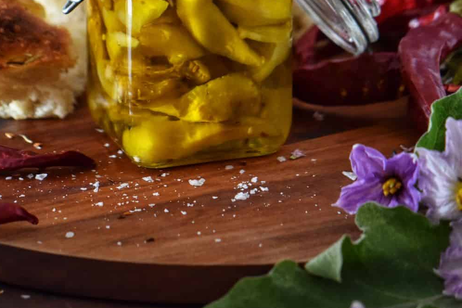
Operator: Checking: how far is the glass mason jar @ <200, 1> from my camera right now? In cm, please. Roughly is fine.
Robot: About 61 cm.
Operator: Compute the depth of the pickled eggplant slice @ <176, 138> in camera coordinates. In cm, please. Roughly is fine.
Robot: I'd estimate 63 cm.
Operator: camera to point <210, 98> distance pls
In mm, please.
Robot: 619 mm.
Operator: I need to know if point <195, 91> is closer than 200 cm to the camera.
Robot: yes
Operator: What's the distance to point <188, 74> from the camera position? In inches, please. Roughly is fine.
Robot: 24 in, roughly.
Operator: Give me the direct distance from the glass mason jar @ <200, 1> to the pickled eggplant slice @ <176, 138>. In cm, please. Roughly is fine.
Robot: It comes to 5 cm.
